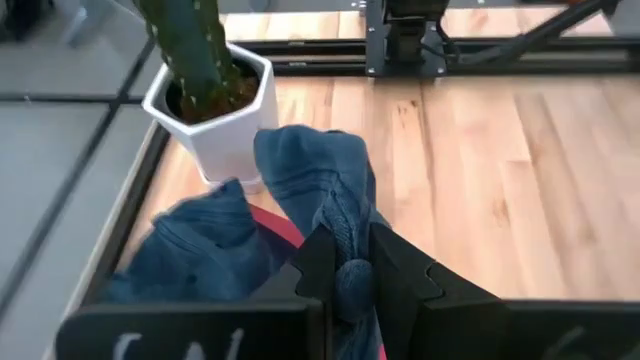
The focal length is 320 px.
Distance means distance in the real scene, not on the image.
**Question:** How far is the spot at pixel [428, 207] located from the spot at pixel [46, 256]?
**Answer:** That's roughly 1741mm.

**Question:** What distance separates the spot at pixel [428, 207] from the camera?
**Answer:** I'd estimate 416mm.

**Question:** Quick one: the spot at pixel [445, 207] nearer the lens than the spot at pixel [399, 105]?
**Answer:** Yes.

